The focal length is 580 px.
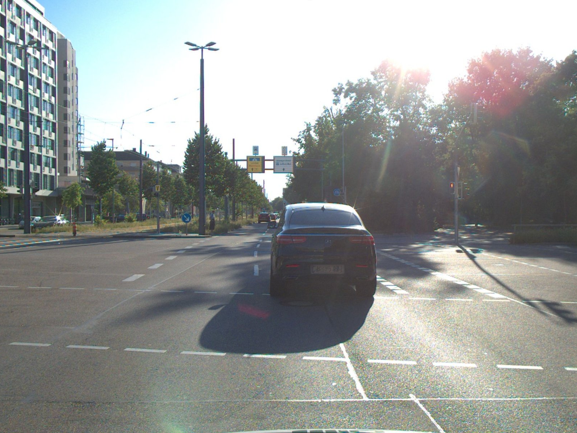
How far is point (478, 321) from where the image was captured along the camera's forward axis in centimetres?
868

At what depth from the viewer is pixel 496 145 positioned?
61777mm

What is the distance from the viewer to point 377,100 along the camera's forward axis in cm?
6155

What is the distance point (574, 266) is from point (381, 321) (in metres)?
10.8

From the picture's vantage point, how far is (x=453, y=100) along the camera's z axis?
2366 inches

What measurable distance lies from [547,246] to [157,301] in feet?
67.4

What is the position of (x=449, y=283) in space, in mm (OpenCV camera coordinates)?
(3668, 1446, 13160)

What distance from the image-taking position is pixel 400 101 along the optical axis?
197ft

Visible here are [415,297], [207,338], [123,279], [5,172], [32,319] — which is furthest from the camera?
[5,172]

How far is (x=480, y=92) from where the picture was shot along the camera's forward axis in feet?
200

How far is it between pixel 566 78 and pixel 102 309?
3383cm

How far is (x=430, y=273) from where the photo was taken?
49.8 feet

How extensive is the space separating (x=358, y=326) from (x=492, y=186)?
6035 centimetres

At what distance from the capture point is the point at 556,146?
123 feet

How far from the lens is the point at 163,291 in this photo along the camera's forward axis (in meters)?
11.6

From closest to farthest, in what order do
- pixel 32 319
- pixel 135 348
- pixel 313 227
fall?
pixel 135 348, pixel 32 319, pixel 313 227

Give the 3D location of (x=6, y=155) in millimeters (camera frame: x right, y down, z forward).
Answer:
(-38639, -7937, 81022)

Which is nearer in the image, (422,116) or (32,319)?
(32,319)

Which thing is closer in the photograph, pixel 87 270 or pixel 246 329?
pixel 246 329

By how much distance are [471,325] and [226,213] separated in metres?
53.6

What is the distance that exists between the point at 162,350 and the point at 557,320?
5827mm

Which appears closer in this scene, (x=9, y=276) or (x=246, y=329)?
(x=246, y=329)

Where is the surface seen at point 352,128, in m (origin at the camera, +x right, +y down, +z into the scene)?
(6.24, -8.19, 56.88)
